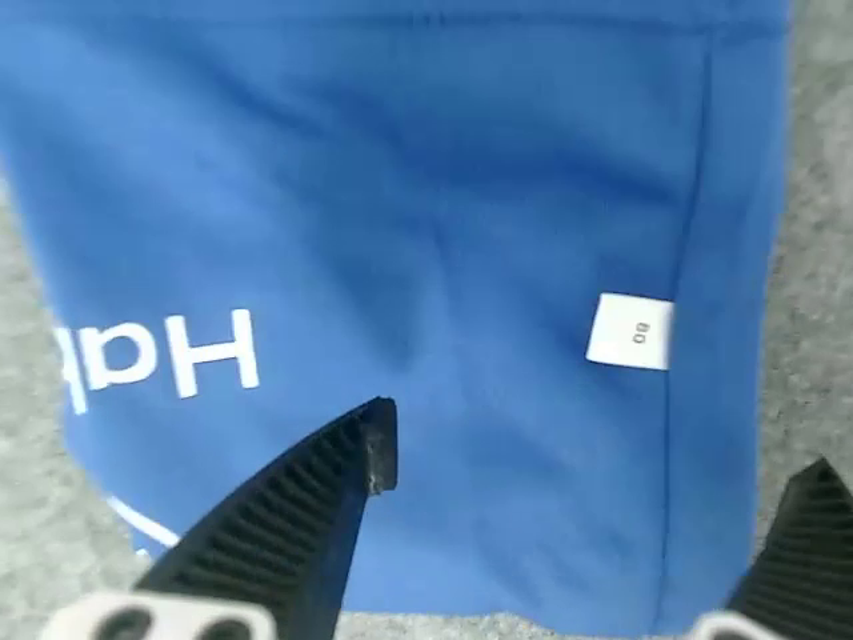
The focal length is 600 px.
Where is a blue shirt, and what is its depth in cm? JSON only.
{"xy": [441, 239], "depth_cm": 14.0}
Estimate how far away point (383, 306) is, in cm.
14.5
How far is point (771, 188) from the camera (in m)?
0.132
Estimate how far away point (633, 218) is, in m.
0.134
